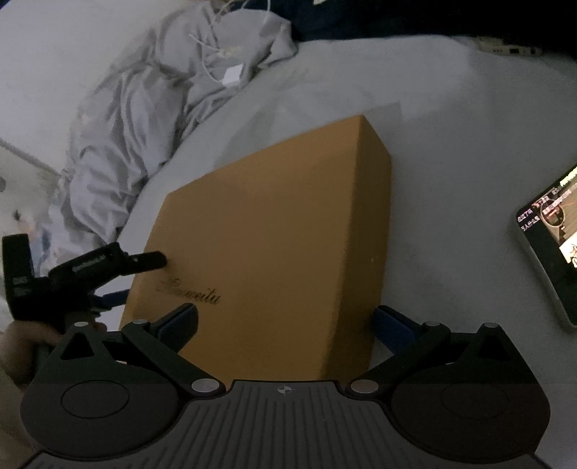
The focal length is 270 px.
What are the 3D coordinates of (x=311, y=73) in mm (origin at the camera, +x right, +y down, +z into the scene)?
(34, -223, 307)

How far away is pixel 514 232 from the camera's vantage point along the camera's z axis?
0.313ft

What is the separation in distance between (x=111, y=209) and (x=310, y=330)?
64.6 cm

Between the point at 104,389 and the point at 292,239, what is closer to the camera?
the point at 104,389

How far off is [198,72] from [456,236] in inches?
26.34

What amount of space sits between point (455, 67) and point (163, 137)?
0.543 meters

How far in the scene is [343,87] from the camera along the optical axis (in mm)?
242

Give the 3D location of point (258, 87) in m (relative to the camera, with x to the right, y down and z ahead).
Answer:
(-0.048, -0.269, 0.414)

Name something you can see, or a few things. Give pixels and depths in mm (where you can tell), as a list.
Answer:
- lit phone (551,237)
- orange-brown box (266,235): 151 mm

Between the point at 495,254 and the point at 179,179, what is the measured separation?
18.08 inches

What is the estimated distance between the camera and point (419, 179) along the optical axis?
0.474 ft

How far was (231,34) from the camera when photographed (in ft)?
1.560

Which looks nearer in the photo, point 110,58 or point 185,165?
point 185,165

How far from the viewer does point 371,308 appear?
0.123 m

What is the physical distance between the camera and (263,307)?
0.427 ft

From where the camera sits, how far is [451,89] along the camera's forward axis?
0.149m

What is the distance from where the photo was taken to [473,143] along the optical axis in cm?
12.6

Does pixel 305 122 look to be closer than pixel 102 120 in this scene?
Yes
